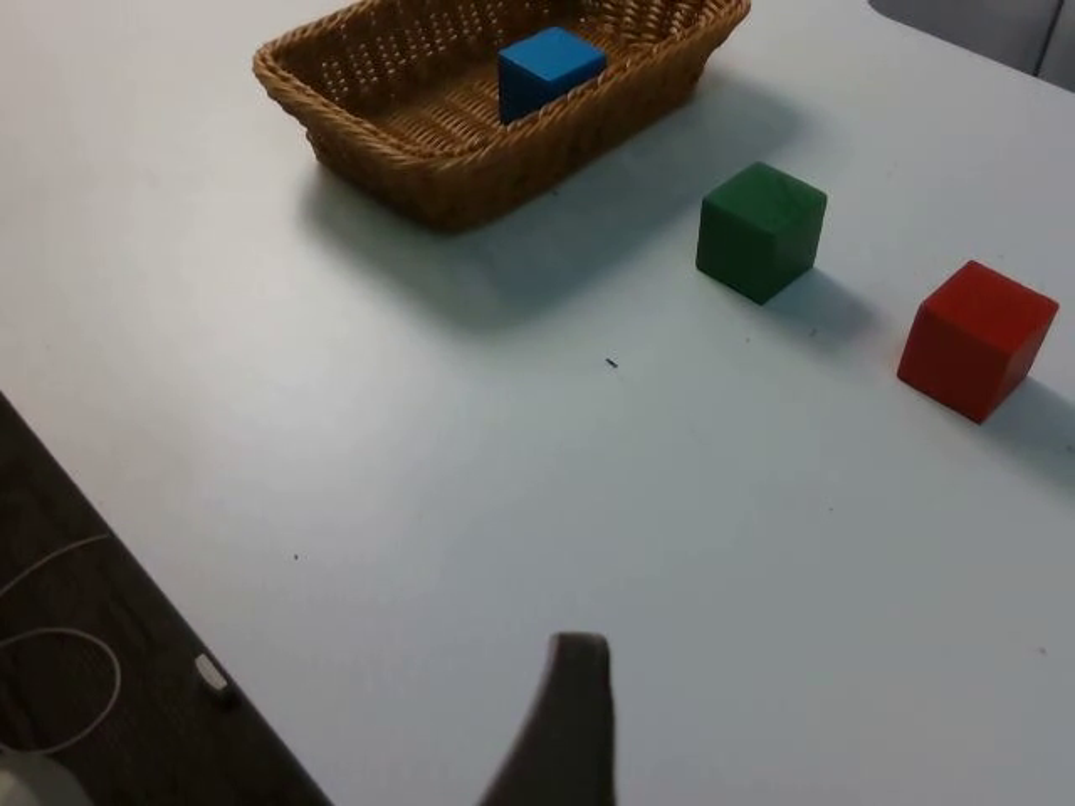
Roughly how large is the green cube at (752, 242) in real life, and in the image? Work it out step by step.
True size ≈ 6.8 cm
Edges: (730, 287), (787, 174)
Apparent size = sqrt((787 - 730)^2 + (287 - 174)^2) = 127 px
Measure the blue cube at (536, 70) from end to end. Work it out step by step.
True size ≈ 6.4 cm
Edges: (499, 89), (591, 44)
Apparent size = sqrt((591 - 499)^2 + (89 - 44)^2) = 102 px
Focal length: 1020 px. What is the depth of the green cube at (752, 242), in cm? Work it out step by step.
Depth = focal length * true size / apparent size = 1020 * 6.8 / 127 = 54.6 cm
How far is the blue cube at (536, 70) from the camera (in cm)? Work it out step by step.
Depth = focal length * true size / apparent size = 1020 * 6.4 / 102 = 64.0 cm
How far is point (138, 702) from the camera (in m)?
1.313
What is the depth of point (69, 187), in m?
0.673
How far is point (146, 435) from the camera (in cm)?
52.6
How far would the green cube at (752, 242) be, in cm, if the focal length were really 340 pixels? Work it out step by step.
Depth = focal length * true size / apparent size = 340 * 6.8 / 127 = 18.2 cm
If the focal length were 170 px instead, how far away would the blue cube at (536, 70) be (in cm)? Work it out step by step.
Depth = focal length * true size / apparent size = 170 * 6.4 / 102 = 10.7 cm
